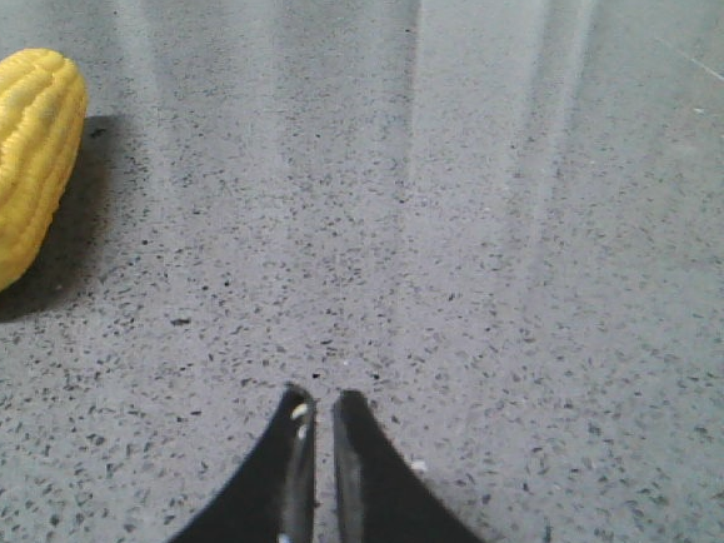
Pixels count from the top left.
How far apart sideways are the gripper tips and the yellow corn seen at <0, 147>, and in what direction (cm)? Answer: left: 10.6 cm
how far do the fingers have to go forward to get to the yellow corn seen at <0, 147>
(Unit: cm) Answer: 10.5 cm
